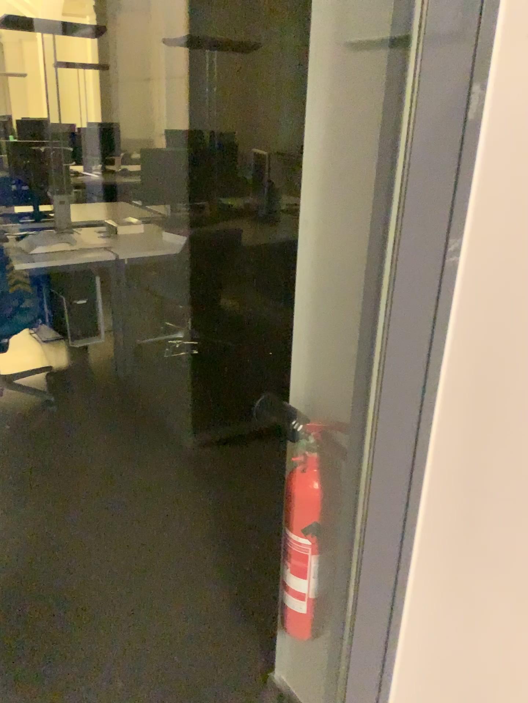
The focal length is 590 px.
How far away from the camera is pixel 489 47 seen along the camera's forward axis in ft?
2.40

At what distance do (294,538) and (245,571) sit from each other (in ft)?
3.24

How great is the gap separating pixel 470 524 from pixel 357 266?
0.46 metres

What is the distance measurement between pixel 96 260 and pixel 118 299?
250 millimetres

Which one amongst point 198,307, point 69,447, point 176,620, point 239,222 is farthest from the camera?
point 239,222

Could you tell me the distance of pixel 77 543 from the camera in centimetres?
214

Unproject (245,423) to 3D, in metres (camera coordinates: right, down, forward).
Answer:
(-0.09, 0.41, 3.03)

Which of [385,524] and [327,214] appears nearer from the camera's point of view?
[385,524]

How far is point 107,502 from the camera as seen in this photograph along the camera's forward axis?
2.36 meters

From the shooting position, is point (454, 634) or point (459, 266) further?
point (454, 634)

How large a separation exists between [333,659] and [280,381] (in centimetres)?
246

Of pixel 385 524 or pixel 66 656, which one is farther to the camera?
pixel 66 656

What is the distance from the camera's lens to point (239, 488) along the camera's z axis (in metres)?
2.49

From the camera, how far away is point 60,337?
3.47 m

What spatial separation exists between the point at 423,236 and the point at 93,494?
202cm

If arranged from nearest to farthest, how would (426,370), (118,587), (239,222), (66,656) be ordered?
(426,370)
(66,656)
(118,587)
(239,222)

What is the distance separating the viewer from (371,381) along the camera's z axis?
839 mm

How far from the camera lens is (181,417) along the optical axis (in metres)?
3.06

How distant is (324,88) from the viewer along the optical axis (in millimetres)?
1002

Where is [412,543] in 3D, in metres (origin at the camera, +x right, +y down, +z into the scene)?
(0.26, 0.35, 1.02)

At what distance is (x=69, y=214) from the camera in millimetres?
4039

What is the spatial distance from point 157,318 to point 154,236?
0.56m

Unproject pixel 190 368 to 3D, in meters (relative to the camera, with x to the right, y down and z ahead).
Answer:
(-0.45, 0.15, 3.57)
